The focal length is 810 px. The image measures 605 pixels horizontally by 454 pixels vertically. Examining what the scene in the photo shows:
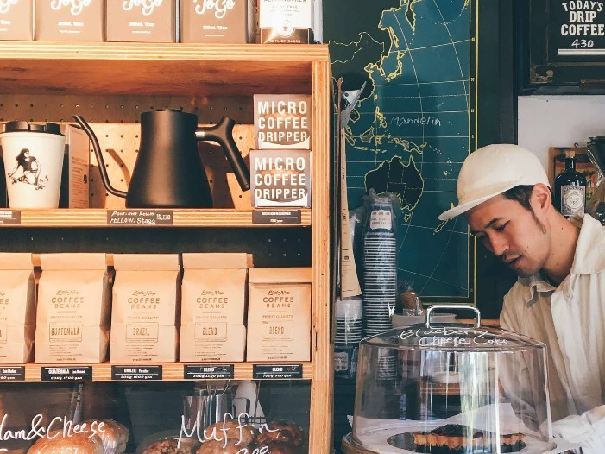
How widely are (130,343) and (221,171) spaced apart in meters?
0.64

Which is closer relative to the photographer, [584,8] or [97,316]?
[97,316]

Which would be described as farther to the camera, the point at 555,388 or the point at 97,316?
the point at 555,388

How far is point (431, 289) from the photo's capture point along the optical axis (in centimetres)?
314

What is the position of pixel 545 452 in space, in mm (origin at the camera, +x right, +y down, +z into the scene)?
(537, 499, 1737)

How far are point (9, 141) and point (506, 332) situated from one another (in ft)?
4.25

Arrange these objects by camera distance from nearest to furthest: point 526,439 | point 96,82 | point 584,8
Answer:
point 526,439 < point 96,82 < point 584,8

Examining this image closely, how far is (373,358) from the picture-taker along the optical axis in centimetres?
206

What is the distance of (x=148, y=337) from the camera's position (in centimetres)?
195

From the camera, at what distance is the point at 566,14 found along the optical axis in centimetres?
306

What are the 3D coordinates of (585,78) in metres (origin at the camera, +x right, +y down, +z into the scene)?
(1.06, -0.56, 2.99)

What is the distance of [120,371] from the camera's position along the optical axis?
75.3 inches

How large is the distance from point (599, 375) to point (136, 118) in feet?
5.10

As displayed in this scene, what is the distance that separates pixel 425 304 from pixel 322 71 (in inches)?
56.9

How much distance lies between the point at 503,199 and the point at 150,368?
3.59 ft

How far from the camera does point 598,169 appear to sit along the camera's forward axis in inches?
120

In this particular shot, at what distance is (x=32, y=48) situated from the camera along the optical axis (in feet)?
6.45

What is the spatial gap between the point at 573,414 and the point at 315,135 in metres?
1.12

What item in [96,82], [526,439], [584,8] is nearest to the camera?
[526,439]

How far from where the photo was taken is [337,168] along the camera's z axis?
88.3 inches

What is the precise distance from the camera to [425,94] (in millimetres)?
3192

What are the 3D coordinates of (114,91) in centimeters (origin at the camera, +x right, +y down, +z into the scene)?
(-53, -38, 236)

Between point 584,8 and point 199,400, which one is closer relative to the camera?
point 199,400
